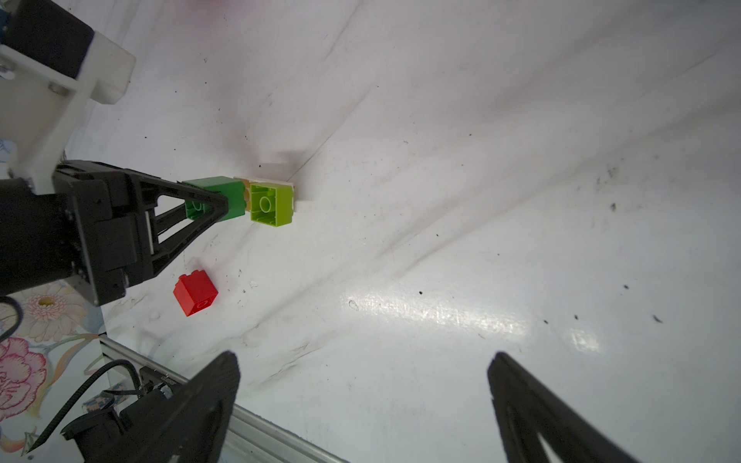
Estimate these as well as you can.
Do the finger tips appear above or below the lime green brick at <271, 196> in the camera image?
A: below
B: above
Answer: A
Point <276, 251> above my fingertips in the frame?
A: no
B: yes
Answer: B
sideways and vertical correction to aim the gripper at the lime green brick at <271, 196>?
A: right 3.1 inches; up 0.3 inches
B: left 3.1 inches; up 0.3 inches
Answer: B
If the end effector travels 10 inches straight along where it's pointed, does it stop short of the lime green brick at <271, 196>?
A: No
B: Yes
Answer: A
